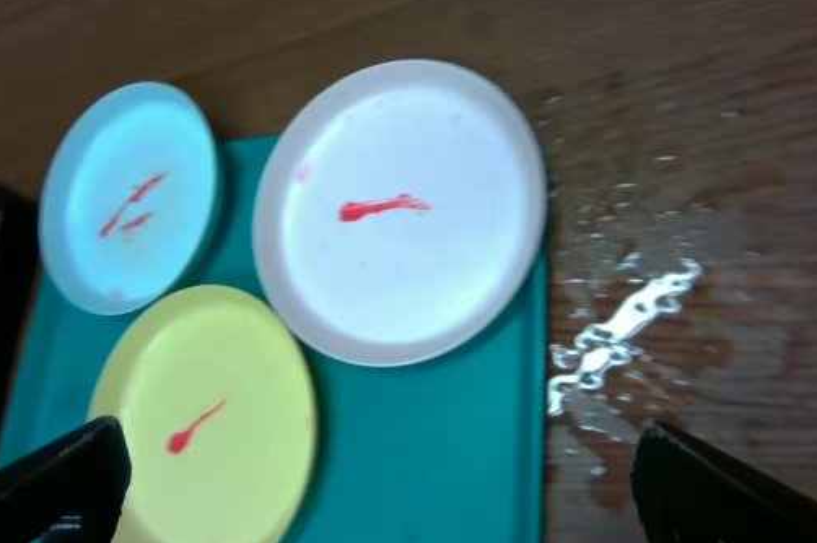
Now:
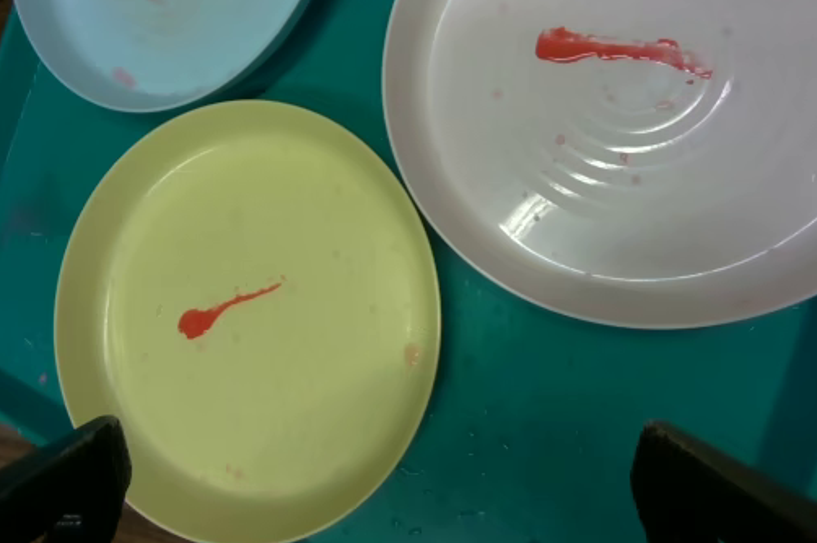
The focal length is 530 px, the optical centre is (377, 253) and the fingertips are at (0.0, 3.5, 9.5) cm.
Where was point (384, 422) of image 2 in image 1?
[298, 475]
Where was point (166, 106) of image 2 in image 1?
[142, 304]
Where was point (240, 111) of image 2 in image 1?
[185, 296]
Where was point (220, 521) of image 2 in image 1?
out of view
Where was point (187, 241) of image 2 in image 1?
[166, 387]
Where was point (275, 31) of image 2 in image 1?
[196, 243]
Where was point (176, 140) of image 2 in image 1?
[151, 322]
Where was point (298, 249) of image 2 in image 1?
[233, 374]
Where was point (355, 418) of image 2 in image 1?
[281, 479]
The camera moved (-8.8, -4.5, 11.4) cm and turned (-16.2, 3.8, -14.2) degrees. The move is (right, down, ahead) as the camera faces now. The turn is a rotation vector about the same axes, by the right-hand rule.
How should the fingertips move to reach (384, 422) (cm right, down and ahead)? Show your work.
Same point in image 1: (298, 475)
Lens distortion: small
Corrected for the turn = (298, 475) rotated by (16.2, -3.8, 14.2) degrees = (237, 289)
Disparity in x = 237 - 384 = -147 px
Pixels from centre = 237 - 377 = -140 px
Depth = (focal length * move right - pixels from centre * move ahead) / disparity = (530 * (-8.8) - (-140) * 11.4) / (-147) = (-4664 - (-1596)) / (-147) = -3068 / (-147) = 20.9 cm
Right of the camera = (x - centre x) * depth / focal length = (384 - 377) * 20.9 / 530 = 0.3 cm
Down from the camera = (y - centre y) * depth / focal length = (422 - 253) * 20.9 / 530 = 6.7 cm
From the fingertips = (right, down, depth) - fingertips = (0.3, 6.7, 20.9) - (0.0, 3.5, 9.5) = (0.3, 3.2, 11.4) cm
Is that point where the fingertips would close? no
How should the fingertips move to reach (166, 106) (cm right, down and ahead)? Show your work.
Same point in image 1: (142, 304)
Lens distortion: small
Corrected for the turn = (142, 304) rotated by (16.2, -3.8, 14.2) degrees = (105, 85)
Disparity in x = 105 - 166 = -61 px
Pixels from centre = 105 - 377 = -272 px
Depth = (focal length * move right - pixels from centre * move ahead) / disparity = (530 * (-8.8) - (-272) * 11.4) / (-61) = (-4664 - (-3100.8)) / (-61) = -1563.2 / (-61) = 25.6 cm
Right of the camera = (x - centre x) * depth / focal length = (166 - 377) * 25.6 / 530 = -10.2 cm
Down from the camera = (y - centre y) * depth / focal length = (106 - 253) * 25.6 / 530 = -7.1 cm
From the fingertips = (right, down, depth) - fingertips = (-10.2, -7.1, 25.6) - (0.0, 3.5, 9.5) = (-10.2, -10.6, 16.1) cm
Is that point where the fingertips would close? no
